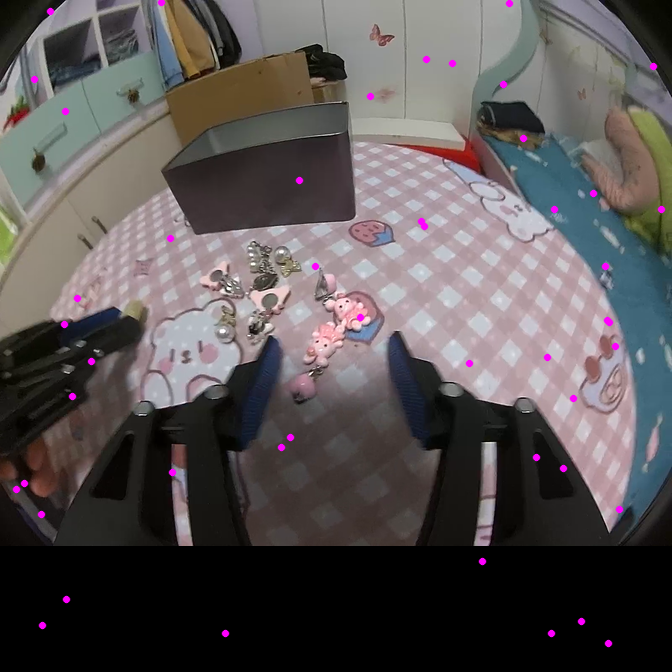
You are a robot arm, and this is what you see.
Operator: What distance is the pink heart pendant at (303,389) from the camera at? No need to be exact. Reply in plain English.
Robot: It's about 0.11m away.
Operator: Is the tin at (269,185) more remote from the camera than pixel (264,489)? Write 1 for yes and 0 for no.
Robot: 1
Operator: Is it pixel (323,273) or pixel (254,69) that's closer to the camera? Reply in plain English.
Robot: It's pixel (323,273).
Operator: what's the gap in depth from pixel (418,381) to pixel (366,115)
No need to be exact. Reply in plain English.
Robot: Something like 1.18m.
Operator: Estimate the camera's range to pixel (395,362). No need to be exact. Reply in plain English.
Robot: Looks like 0.10m.
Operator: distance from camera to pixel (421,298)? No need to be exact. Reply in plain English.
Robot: It's roughly 0.14m from the lens.
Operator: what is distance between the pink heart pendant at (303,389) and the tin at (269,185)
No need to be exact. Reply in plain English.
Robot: About 0.13m, straight-line.
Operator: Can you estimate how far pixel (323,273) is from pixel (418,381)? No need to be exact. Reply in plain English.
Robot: approx 0.09m
